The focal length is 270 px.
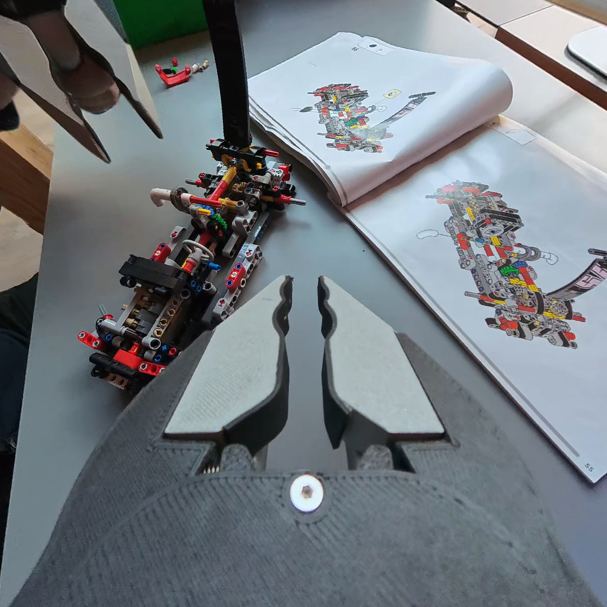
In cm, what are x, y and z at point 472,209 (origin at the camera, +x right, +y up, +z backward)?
(14.2, 7.9, -23.0)

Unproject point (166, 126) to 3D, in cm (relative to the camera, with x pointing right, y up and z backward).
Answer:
(-18.1, 23.4, -36.4)

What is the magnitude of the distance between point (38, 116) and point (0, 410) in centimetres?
262.6

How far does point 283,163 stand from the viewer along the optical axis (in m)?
0.287

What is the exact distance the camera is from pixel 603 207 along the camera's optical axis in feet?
0.700

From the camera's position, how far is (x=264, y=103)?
32.5 centimetres

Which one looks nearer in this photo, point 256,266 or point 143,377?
point 143,377

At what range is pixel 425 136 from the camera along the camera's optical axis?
0.244 metres

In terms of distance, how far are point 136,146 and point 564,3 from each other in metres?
0.463

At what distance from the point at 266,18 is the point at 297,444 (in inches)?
24.75

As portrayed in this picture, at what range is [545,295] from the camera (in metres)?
0.192

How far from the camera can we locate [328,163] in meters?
0.246

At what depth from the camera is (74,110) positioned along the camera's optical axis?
0.202 m

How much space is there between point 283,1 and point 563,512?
28.67 inches

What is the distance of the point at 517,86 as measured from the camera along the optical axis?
0.959 feet

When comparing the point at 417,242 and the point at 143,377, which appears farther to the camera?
the point at 417,242

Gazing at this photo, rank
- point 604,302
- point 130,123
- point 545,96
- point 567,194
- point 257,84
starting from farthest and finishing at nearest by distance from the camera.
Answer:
point 130,123 → point 257,84 → point 545,96 → point 567,194 → point 604,302

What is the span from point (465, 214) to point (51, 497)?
0.377 m

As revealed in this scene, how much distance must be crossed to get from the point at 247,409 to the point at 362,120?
305mm

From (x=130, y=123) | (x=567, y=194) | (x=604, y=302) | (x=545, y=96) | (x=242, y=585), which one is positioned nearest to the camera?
(x=242, y=585)

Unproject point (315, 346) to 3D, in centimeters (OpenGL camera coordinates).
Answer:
(0.9, -3.3, -20.6)

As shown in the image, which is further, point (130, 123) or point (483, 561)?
point (130, 123)

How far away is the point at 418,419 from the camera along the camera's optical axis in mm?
67
